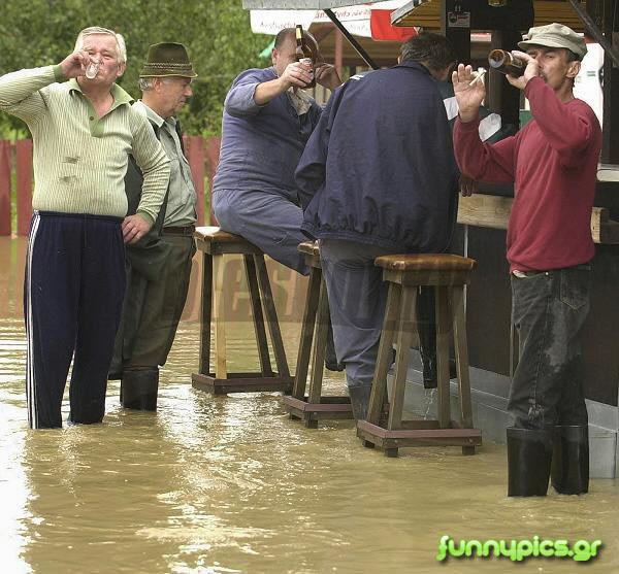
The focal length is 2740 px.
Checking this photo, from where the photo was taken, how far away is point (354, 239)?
13.1m

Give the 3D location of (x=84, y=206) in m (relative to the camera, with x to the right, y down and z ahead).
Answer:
(-1.10, -0.39, 13.36)

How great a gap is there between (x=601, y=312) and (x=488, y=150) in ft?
3.17

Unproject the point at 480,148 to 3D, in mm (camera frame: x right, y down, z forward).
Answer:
(722, -585, 11600)

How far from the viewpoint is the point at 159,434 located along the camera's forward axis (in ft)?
44.9

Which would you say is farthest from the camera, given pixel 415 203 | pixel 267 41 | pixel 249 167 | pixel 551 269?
pixel 267 41

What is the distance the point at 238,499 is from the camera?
36.3 ft

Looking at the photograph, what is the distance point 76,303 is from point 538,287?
3.32 m

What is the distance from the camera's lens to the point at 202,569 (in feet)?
30.1

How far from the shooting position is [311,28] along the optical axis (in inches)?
1362

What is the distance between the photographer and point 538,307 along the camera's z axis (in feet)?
36.1

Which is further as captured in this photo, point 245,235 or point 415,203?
point 245,235

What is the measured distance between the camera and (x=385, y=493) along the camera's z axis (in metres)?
11.3

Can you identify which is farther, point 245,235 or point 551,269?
point 245,235

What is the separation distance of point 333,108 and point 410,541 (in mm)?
3801

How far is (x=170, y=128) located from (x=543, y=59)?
4.71 meters

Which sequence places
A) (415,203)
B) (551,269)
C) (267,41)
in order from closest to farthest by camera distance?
(551,269) → (415,203) → (267,41)

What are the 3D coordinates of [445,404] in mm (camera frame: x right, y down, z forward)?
(649, 563, 13126)

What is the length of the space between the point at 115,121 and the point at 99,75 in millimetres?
407

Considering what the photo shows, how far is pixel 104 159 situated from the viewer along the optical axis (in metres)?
13.4

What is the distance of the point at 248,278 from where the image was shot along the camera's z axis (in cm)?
1622

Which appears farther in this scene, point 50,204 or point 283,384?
point 283,384

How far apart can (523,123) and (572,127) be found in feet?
59.2
